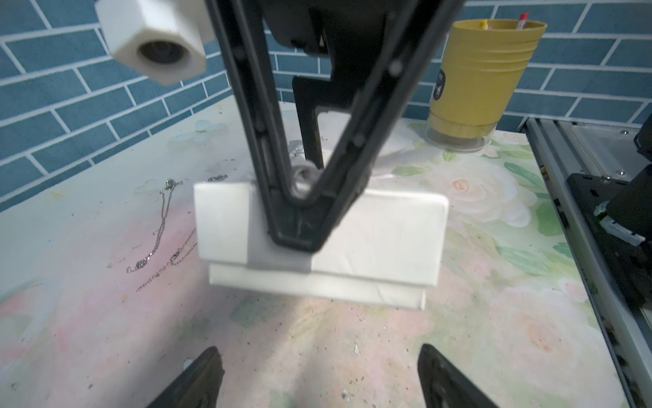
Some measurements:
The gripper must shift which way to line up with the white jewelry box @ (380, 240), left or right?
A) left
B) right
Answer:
B)
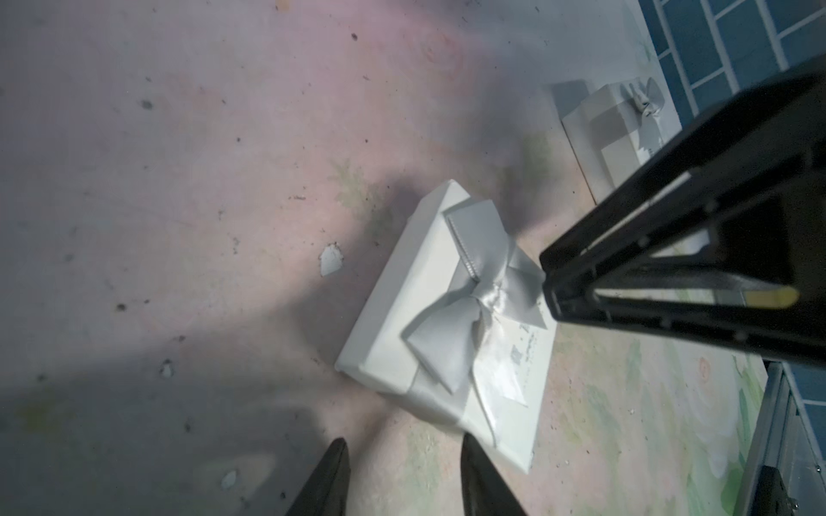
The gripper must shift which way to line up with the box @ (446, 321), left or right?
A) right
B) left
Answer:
A)
